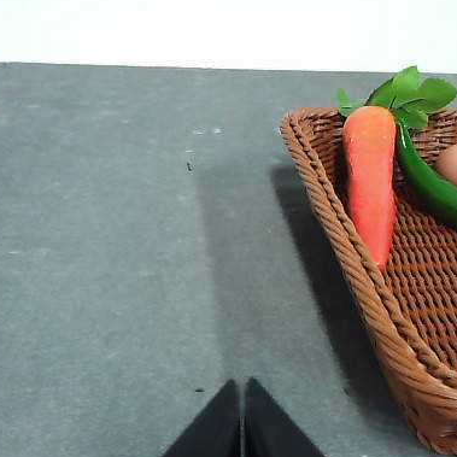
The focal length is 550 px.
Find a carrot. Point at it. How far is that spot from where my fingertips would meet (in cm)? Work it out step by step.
Where the fingertips would meet: at (247, 393), depth ≈ 12.3 cm
Carrot: at (369, 128), depth ≈ 38.1 cm
Ahead = object depth - fingertip depth = 38.1 - 12.3 = 25.8 cm
Right of the fingertips ≈ 8.7 cm
Down from the fingertips ≈ -12.3 cm
Total distance = √(ahead² + right² + down²) = √(25.8² + 8.7² + (-12.3)²) = 29.9 cm
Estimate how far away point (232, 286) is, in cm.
33.9
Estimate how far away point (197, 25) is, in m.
0.666
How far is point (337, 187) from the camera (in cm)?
41.2
